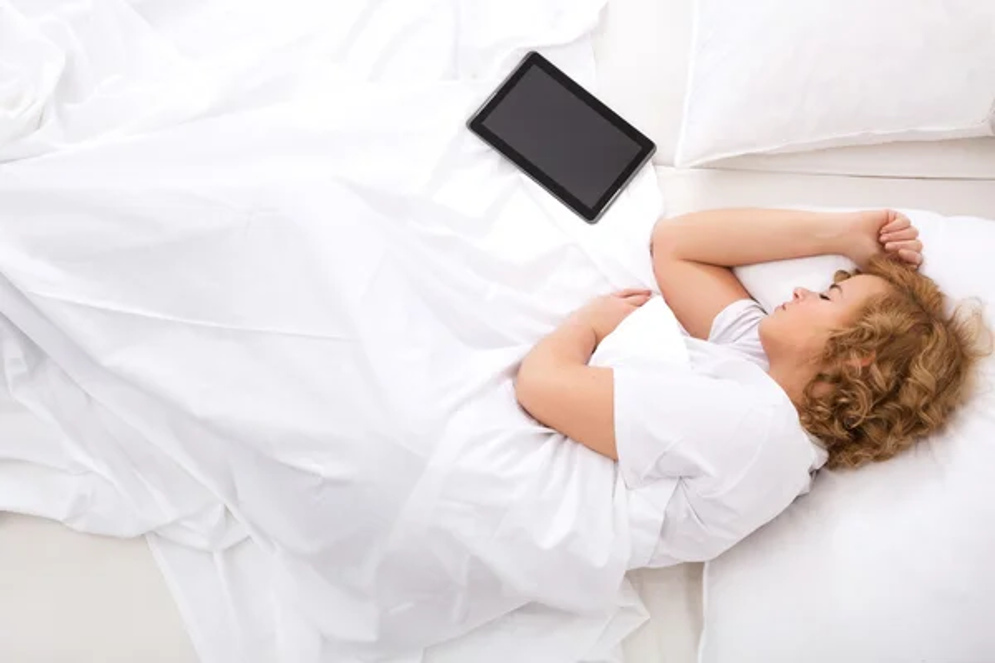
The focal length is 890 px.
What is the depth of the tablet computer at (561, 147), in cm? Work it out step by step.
Opposite edges: (499, 86), (625, 187)
Real size: about 22.0 cm
Size in pixels = sqrt((625 - 499)^2 + (187 - 86)^2) = 161 px
Depth = focal length * real size / size in pixels = 890 * 22.0 / 161 = 121.6 cm
